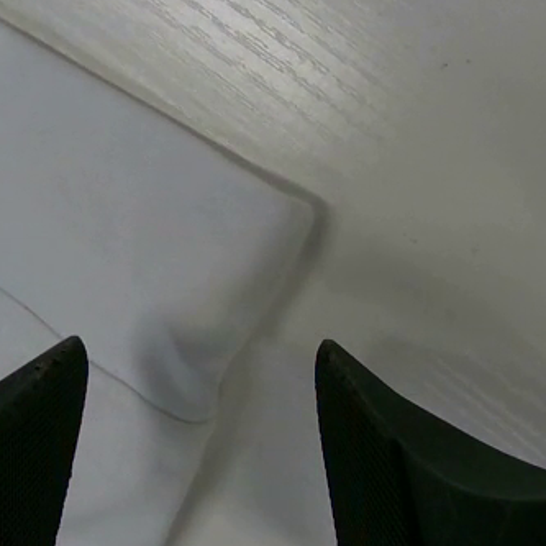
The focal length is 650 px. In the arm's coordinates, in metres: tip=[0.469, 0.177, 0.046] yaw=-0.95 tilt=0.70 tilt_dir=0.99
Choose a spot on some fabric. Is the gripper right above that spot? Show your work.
Fabric: at (36, 209)
Spot straight below the gripper: (233, 319)
Offset right in the image ≈ -0.059 m
Offset up in the image ≈ 0.027 m
Image right, in the arm's axes = (cos(yaw), sin(yaw)) = (cos(-0.95), sin(-0.95)) = (0.582, -0.813)
Image up, in the arm's axes = (-sin(yaw), cos(yaw)) = (0.813, 0.582)
Move = offset right × image right + offset up × image up = -0.059 × (0.582, -0.813) + 0.027 × (0.813, 0.582) = (-0.012, 0.064) m
Goal = tip + move = (0.469, 0.177) + (-0.012, 0.064) = (0.457, 0.241) m
Length of the move = √((-0.012)² + 0.064²) = 0.065 m
Lined up (within 0.02 m)? 0.065 ≥ 0.02, so no
